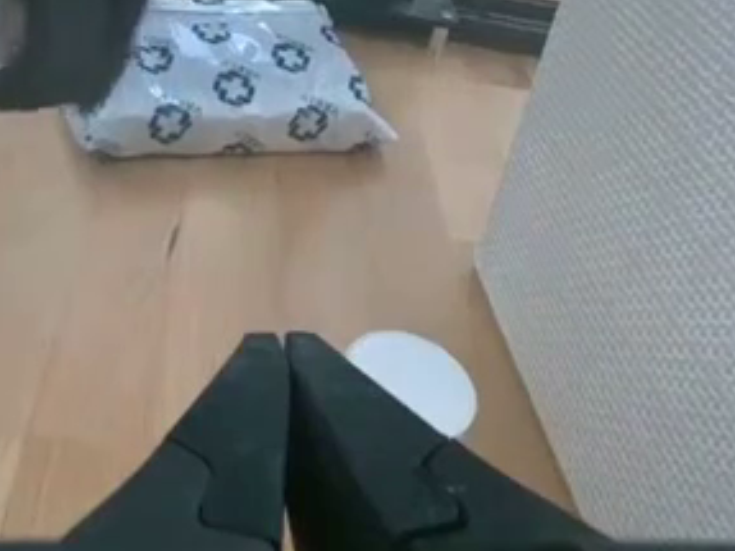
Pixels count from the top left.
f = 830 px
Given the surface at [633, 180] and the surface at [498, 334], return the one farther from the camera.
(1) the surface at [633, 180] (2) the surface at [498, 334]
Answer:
2
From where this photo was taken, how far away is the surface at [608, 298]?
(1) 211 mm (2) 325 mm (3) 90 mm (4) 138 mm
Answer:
2
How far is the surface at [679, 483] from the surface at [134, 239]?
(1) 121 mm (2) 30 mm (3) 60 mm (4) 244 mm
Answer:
4
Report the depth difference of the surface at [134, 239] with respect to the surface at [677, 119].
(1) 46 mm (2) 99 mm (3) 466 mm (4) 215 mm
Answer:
2
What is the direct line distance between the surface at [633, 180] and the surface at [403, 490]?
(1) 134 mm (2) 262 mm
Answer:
2
